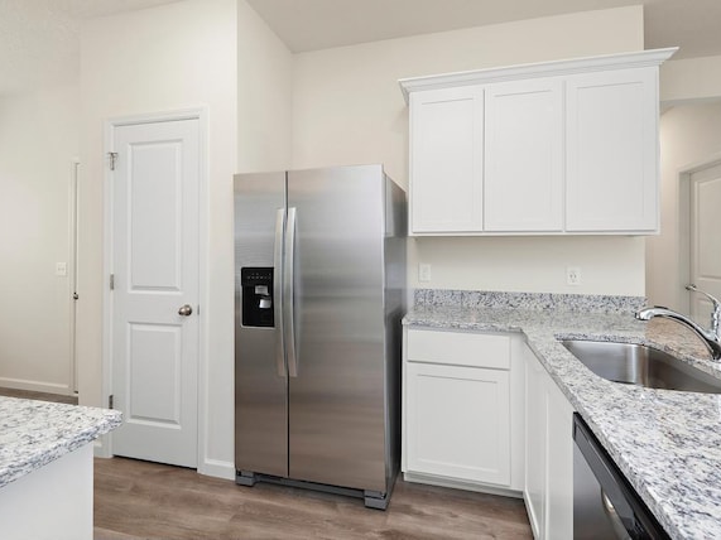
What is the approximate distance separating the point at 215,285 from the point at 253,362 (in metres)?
0.52

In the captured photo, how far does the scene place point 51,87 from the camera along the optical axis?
142 inches

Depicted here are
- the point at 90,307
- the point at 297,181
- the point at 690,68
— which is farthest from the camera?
the point at 690,68

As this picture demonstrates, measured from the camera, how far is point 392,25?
2770mm

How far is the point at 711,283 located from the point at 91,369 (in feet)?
16.3

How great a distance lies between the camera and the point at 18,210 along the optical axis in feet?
12.3

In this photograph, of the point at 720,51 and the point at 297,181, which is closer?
the point at 297,181

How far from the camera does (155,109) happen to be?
249cm

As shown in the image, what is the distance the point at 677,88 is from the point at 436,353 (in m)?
2.77

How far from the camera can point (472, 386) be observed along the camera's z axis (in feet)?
7.07

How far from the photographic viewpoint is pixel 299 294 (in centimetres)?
216

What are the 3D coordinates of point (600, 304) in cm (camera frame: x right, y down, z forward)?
(151, 22, 261)

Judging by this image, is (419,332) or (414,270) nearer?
(419,332)

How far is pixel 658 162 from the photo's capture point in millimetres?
2187

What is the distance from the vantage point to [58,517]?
0.78 m

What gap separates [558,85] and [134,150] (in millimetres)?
2553

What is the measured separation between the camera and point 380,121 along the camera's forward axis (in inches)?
117

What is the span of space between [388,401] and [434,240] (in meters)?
1.20

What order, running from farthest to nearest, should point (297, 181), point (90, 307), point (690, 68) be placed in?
point (690, 68), point (90, 307), point (297, 181)

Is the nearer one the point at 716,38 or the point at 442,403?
the point at 442,403

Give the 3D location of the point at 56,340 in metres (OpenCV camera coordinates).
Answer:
(-2.78, 0.64, 3.65)

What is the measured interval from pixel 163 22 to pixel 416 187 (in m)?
1.85

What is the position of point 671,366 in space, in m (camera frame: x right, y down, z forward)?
(1.25, 0.39, 1.67)
